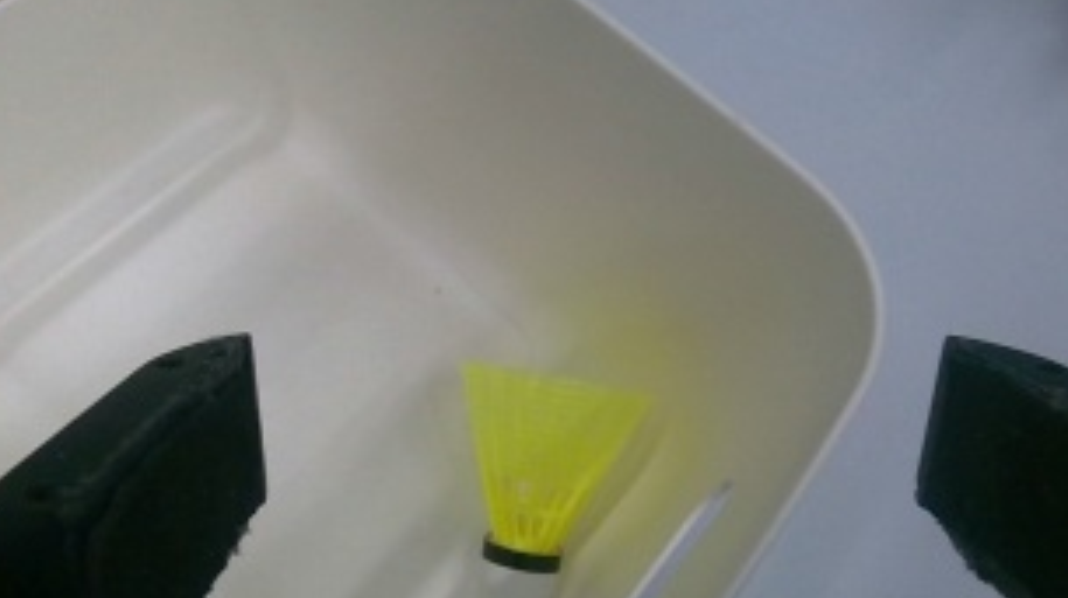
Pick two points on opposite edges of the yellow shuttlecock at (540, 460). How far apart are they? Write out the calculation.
True size ~ 5.8 cm
Endpoints: (523, 555), (556, 379)
Apparent size = sqrt((556 - 523)**2 + (555 - 379)**2) = 179 px
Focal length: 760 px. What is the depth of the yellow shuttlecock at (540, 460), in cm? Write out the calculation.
Depth = focal length * true size / apparent size = 760 * 5.8 / 179 = 24.6 cm
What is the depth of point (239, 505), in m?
0.09
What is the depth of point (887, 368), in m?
0.32
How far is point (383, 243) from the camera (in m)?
0.30
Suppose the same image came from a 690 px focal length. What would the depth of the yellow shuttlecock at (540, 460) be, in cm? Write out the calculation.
Depth = focal length * true size / apparent size = 690 * 5.8 / 179 = 22.4 cm
